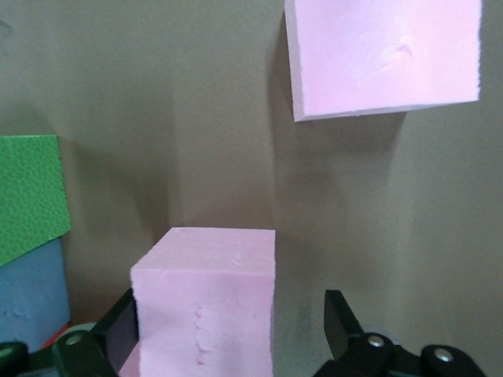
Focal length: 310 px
When passing the pink block at (203,284) over to the green block at (34,210), does the object travel rightward in the photo? -> No.
Trimming the picture strip by strip from its top, does the pink block at (203,284) survive longer than the green block at (34,210)? -> Yes.
